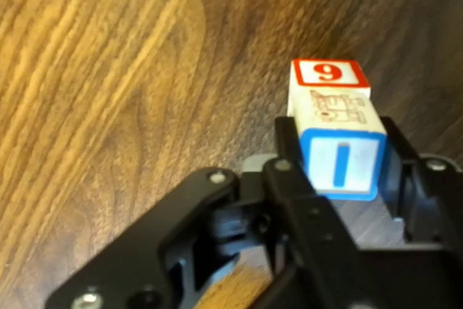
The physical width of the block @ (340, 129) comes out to 2.9 centimetres.
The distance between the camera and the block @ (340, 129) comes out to 14.6 centimetres.
